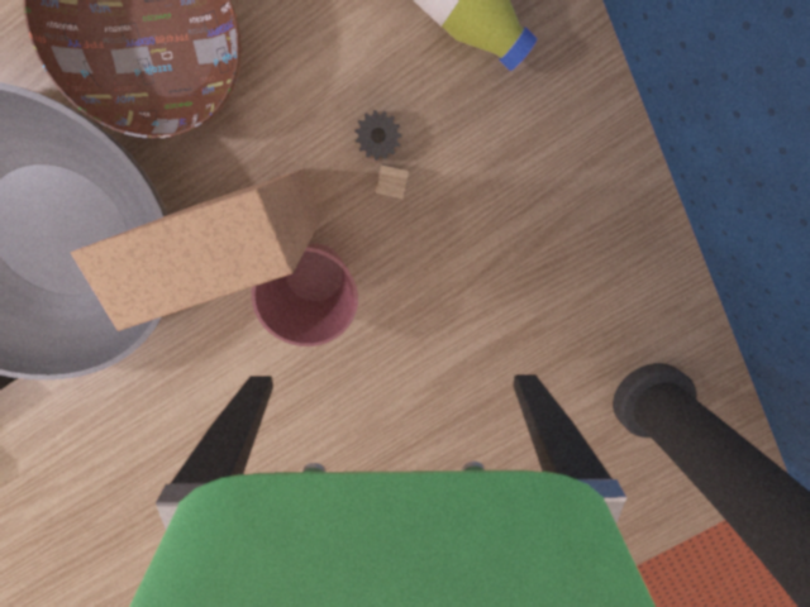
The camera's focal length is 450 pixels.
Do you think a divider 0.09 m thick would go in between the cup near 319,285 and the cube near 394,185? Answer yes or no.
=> No.
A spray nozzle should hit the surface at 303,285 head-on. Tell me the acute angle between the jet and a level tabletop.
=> 90 deg.
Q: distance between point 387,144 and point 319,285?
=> 0.15 m.
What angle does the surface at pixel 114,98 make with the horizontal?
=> 47 deg.
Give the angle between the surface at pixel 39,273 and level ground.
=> 0 deg.
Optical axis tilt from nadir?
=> 20 deg.
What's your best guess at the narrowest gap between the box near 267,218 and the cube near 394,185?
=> 0.05 m.
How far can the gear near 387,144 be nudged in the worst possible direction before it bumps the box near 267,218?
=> 0.05 m.
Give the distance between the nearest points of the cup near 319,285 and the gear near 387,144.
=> 0.09 m.
